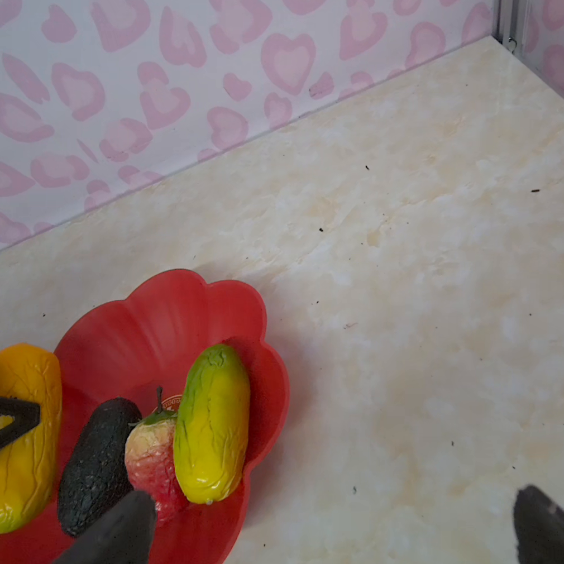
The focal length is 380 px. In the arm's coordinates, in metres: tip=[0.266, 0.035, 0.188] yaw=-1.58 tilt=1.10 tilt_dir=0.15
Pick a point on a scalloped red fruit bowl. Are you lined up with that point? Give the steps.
Scalloped red fruit bowl: at (130, 348)
Going straight down, the gripper lands at: (412, 549)
Gap right in the picture ~ -0.247 m
Gap up in the picture ~ 0.157 m
Picture right, in the arm's axes = (cos(yaw), sin(yaw)) = (cos(-1.58), sin(-1.58)) = (-0.009, -1.000)
Picture up, in the arm's axes = (-sin(yaw), cos(yaw)) = (1.000, -0.009)
Move = gap right * picture right + gap up * picture up = -0.247 * (-0.009, -1.000) + 0.157 * (1.000, -0.009) = (0.159, 0.246) m
New position = tip + move = (0.266, 0.035) + (0.159, 0.246) = (0.425, 0.281) m
Distance to move = sqrt(0.159**2 + 0.246**2) = 0.293 m
Lined up (within 0.02 m)? 0.293 >= 0.02, so no
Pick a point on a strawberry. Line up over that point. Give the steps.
Strawberry: at (149, 446)
Going straight down, the gripper lands at: (412, 549)
Gap right in the picture ~ -0.172 m
Gap up in the picture ~ 0.058 m
Picture right, in the arm's axes = (cos(yaw), sin(yaw)) = (cos(-1.58), sin(-1.58)) = (-0.009, -1.000)
Picture up, in the arm's axes = (-sin(yaw), cos(yaw)) = (1.000, -0.009)
Move = gap right * picture right + gap up * picture up = -0.172 * (-0.009, -1.000) + 0.058 * (1.000, -0.009) = (0.060, 0.171) m
New position = tip + move = (0.266, 0.035) + (0.060, 0.171) = (0.326, 0.206) m
Distance to move = sqrt(0.060**2 + 0.171**2) = 0.181 m
Already lined up (within 0.02 m)? 0.181 >= 0.02, so no
